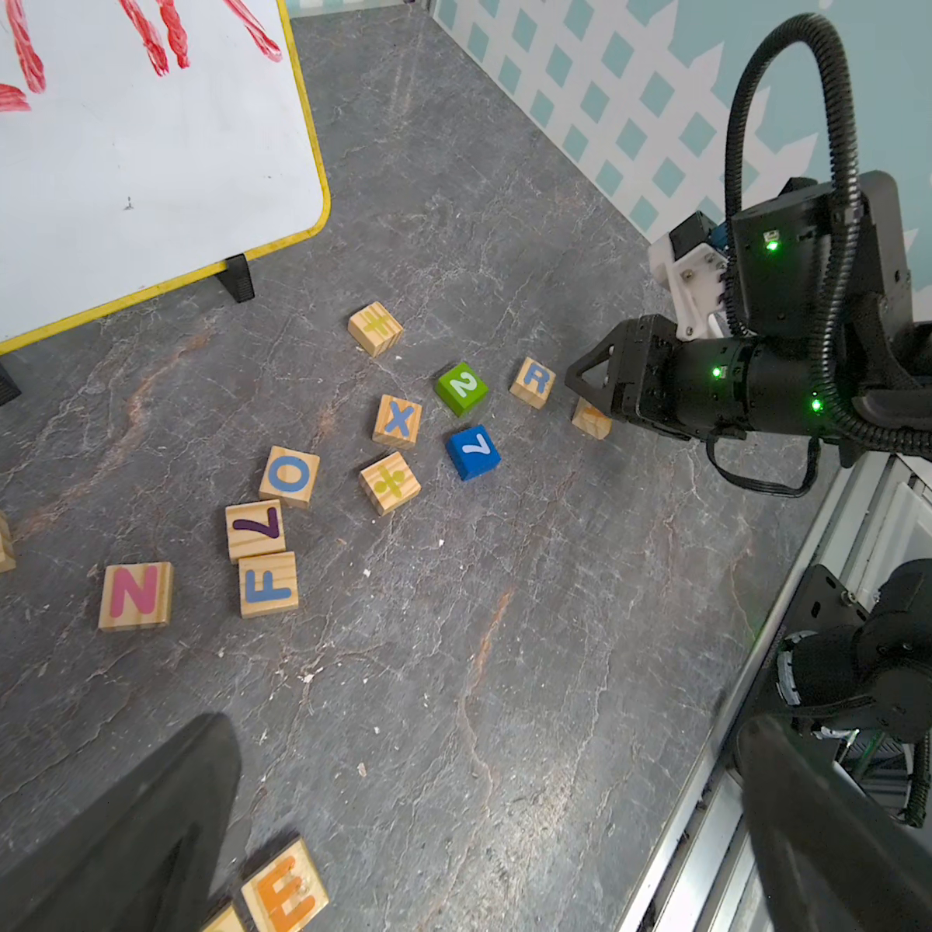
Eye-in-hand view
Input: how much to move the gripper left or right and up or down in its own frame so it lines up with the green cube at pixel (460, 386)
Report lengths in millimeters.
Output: left by 18, down by 50
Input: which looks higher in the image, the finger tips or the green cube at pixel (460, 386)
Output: the green cube at pixel (460, 386)
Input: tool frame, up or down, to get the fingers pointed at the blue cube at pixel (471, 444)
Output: down
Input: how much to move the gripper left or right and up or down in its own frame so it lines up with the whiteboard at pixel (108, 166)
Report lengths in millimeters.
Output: left by 216, up by 90
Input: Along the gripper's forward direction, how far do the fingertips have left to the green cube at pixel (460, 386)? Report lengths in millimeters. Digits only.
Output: 315
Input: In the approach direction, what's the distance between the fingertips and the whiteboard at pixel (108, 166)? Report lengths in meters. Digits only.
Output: 0.274
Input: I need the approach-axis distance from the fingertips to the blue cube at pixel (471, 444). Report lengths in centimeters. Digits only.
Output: 28.0
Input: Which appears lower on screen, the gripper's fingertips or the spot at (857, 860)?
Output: the spot at (857, 860)
